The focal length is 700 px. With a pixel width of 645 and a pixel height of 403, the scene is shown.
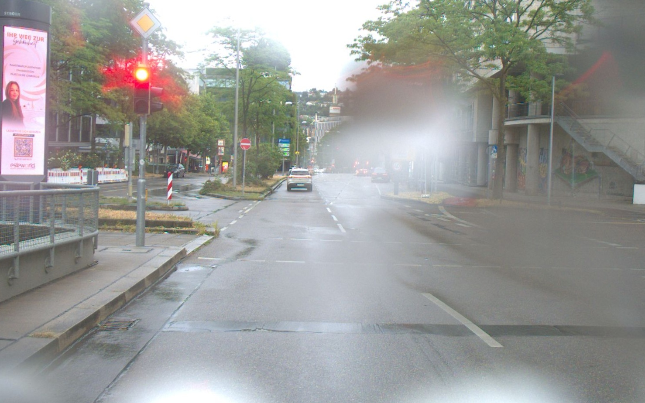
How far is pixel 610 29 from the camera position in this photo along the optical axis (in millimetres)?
35621

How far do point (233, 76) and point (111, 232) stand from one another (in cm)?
3449

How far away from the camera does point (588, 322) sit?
302 inches

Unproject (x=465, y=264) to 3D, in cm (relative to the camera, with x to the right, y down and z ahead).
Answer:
(255, 106, 1259)

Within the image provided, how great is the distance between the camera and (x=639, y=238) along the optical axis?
1885 centimetres

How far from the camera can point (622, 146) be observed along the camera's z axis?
4123 centimetres

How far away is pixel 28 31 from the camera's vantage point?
53.7 ft

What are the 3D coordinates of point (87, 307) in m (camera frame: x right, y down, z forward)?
(-2.43, 1.04, 7.29)

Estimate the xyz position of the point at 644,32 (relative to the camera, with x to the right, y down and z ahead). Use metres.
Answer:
(17.83, -8.90, 38.82)

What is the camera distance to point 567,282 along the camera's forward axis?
1066 centimetres

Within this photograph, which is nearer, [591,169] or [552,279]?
[552,279]

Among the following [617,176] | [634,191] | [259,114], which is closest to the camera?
[634,191]

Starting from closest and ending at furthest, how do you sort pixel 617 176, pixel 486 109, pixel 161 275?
1. pixel 161 275
2. pixel 617 176
3. pixel 486 109

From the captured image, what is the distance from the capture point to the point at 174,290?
931 cm

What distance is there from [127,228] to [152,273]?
713cm

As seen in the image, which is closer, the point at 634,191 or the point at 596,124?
the point at 634,191

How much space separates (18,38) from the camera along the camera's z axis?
16.2 m

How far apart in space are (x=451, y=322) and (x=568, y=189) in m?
39.8

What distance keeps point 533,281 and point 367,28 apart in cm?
3643

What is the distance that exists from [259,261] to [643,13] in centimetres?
3751

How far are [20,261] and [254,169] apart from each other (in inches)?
1679

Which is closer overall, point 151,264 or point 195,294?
point 195,294

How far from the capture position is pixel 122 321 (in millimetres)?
7372
